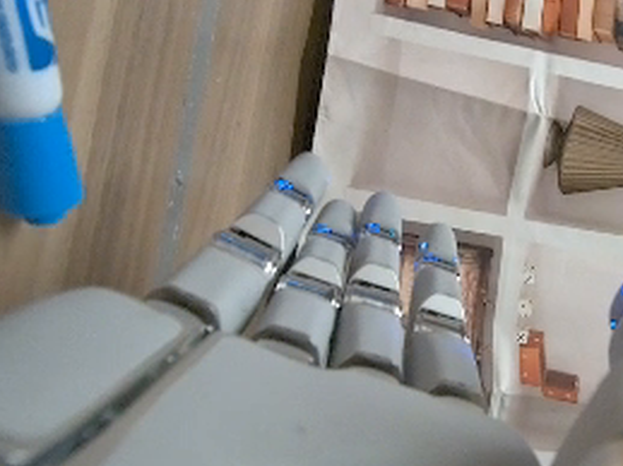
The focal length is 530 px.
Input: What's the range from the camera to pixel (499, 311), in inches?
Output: 18.0 in
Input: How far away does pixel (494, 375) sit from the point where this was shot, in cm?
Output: 44.6 cm
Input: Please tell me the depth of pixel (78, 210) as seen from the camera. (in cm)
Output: 19.8 cm
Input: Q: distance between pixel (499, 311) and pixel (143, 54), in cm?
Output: 35.0 cm
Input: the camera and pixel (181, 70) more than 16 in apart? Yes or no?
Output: No
